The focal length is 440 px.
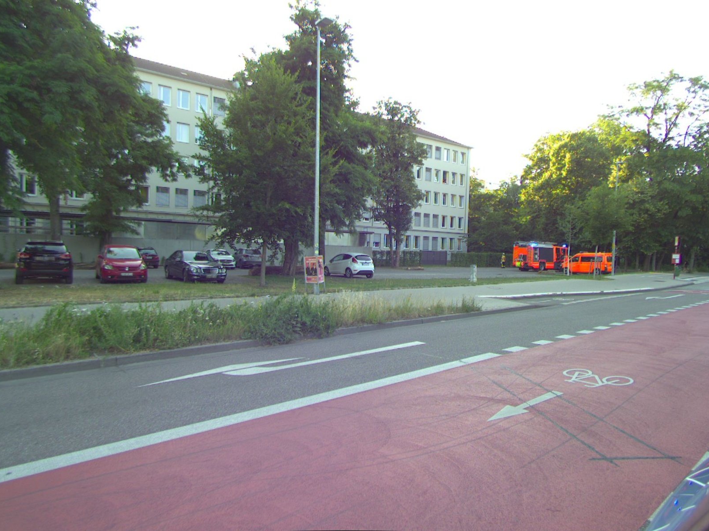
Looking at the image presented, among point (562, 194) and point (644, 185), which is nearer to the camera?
point (644, 185)

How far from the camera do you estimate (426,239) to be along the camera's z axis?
209ft

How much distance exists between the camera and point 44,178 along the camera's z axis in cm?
1360

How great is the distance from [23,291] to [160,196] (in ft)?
106

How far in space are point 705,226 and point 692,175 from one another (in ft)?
20.5

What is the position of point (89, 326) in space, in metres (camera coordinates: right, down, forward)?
(-4.07, 0.90, 6.70)

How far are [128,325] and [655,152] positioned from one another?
5421 cm

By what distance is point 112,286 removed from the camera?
1542cm

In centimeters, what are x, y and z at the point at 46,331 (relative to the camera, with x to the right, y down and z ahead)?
(-461, 95, 652)

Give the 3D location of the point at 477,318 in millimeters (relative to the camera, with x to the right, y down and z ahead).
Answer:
(3143, 1304, 11296)

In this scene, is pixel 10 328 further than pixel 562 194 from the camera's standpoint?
No

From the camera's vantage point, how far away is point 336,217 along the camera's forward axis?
925 inches

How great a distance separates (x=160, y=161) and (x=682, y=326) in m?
32.9

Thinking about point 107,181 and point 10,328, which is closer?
point 10,328

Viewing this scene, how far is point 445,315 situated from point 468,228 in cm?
5969

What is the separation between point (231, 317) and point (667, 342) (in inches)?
318

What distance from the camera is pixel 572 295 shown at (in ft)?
61.3

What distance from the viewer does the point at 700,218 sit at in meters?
48.9

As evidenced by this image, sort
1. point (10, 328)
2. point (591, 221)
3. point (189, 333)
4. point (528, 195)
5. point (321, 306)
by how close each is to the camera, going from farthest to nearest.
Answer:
1. point (528, 195)
2. point (591, 221)
3. point (321, 306)
4. point (189, 333)
5. point (10, 328)

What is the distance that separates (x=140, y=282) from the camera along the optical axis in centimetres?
1766

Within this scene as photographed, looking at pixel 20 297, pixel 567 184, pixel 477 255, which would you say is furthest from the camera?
pixel 567 184

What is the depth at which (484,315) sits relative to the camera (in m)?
12.0

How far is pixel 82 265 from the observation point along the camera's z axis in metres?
26.8
